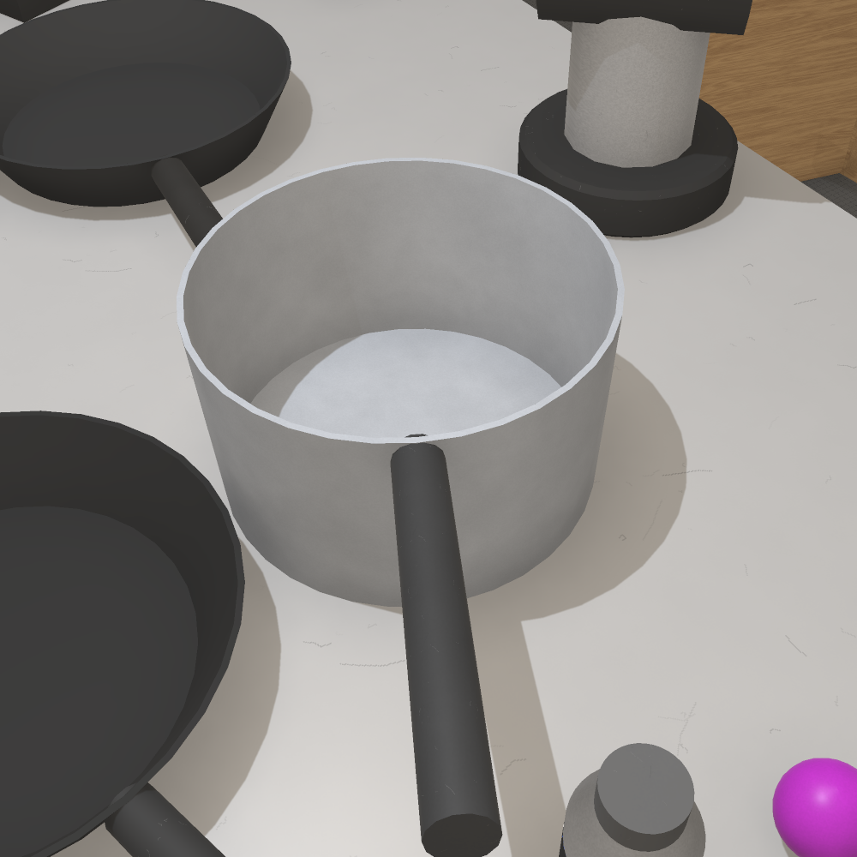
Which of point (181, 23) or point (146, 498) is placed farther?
point (181, 23)

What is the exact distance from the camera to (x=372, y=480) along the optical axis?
0.441m

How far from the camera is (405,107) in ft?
2.676

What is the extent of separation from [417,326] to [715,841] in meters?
0.325

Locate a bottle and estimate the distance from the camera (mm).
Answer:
(634, 808), 338 mm

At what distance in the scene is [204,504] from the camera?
504 mm

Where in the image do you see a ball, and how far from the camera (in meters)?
(818, 808), 0.400 meters

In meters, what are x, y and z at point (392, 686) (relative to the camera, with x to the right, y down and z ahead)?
(-0.016, 0.113, 0.481)

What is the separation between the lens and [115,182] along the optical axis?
70.6 centimetres

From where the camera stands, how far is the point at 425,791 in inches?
11.85

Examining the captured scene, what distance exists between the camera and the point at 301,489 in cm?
45.9

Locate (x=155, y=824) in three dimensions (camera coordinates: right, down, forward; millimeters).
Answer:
(-97, 141, 391)

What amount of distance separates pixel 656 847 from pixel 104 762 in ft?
0.772

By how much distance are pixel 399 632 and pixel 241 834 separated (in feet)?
0.366

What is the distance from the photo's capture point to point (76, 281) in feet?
2.238

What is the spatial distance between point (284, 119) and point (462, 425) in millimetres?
342

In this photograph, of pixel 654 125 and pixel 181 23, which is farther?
pixel 181 23

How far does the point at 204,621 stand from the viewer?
0.492 metres
